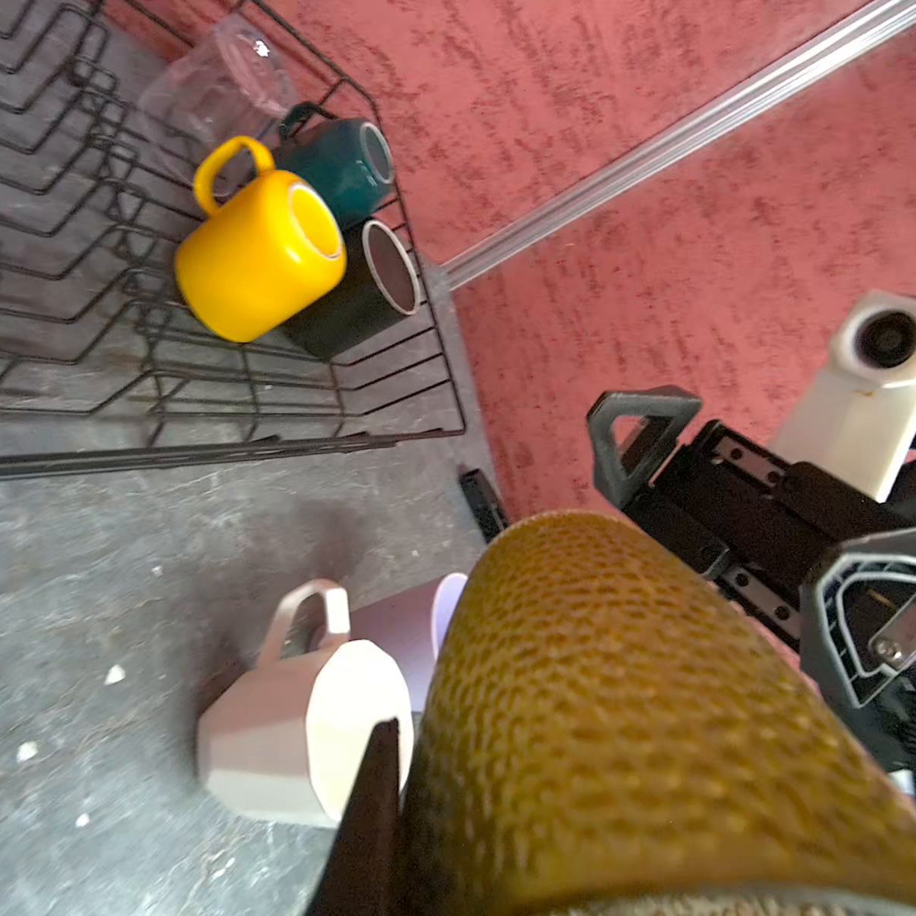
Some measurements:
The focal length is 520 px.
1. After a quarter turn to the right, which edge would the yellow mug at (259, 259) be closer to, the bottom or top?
top
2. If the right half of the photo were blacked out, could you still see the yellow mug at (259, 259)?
yes
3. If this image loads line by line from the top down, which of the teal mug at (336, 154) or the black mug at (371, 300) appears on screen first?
the teal mug
